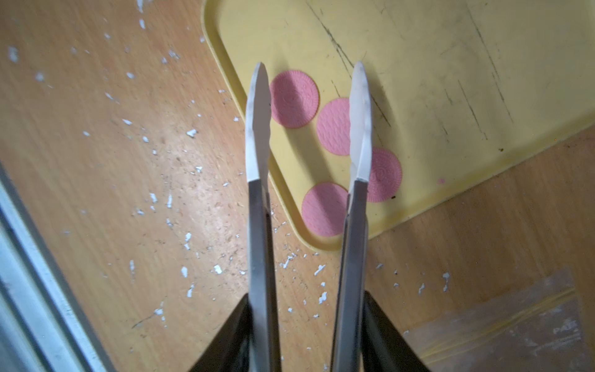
Q: the depth at the yellow tray near column 450, row 64?
a) 17.3cm b) 26.5cm c) 11.3cm d) 40.6cm
A: a
Q: Is the yellow tray near column 450, row 64 found on the right side of the jaws from the camera's view?
a) No b) Yes
A: b
Q: Vertically, in the gripper's view, how far is the yellow tray near column 450, row 64 from the jaws' center line?
a) up: 9.4cm b) down: 9.4cm
A: a
